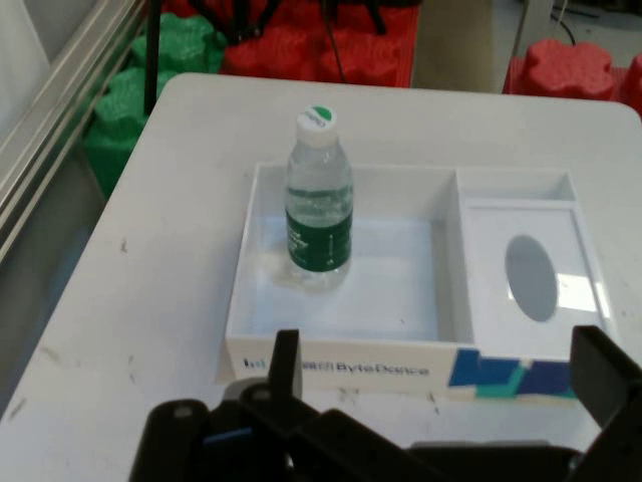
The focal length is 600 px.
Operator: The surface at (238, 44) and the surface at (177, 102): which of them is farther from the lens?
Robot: surface at (238, 44)
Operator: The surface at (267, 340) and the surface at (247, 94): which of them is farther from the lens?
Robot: surface at (247, 94)
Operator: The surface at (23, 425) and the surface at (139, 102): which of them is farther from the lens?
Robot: surface at (139, 102)
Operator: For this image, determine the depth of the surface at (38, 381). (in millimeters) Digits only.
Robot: 539
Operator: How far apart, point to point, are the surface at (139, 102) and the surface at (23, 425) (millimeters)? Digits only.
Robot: 503
